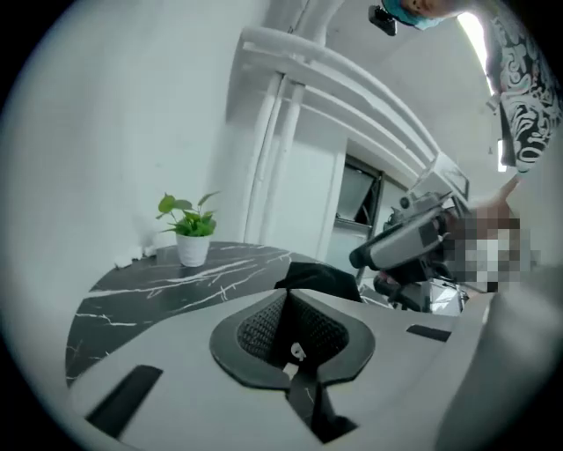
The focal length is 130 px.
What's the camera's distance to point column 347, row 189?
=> approx. 168.9 cm
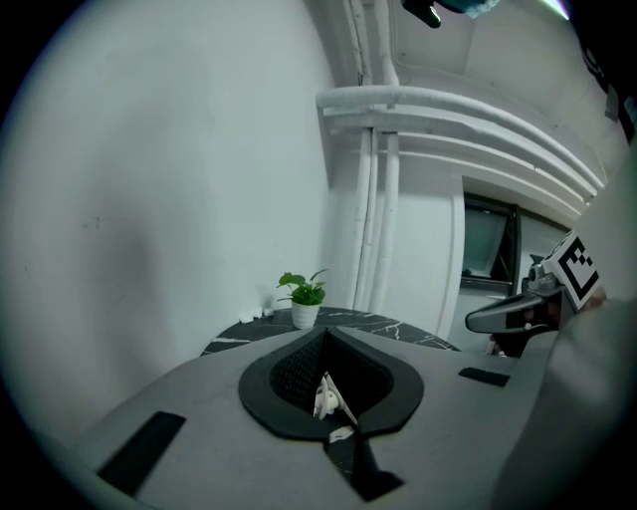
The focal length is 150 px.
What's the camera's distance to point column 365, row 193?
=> approx. 93.2 cm
